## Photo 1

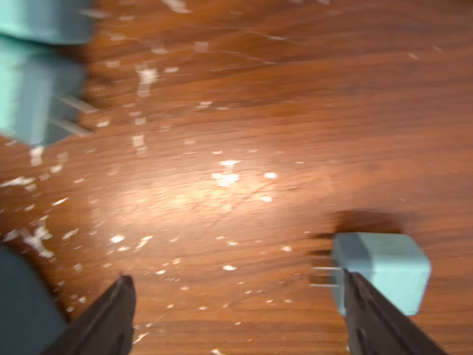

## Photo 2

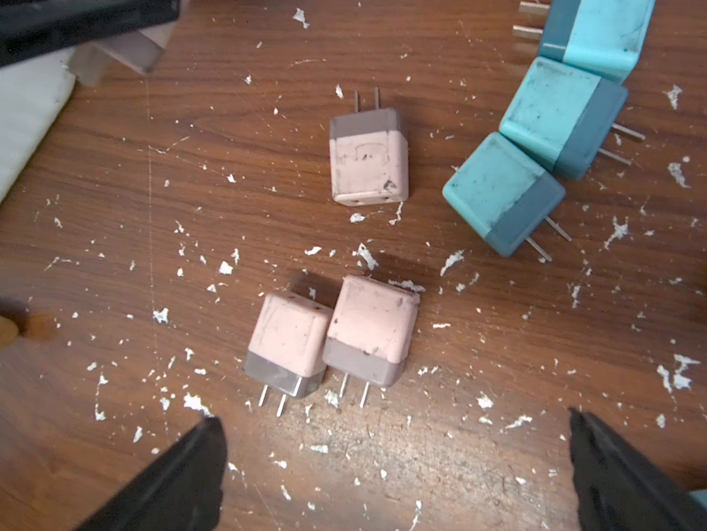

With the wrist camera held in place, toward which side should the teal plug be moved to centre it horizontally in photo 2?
left
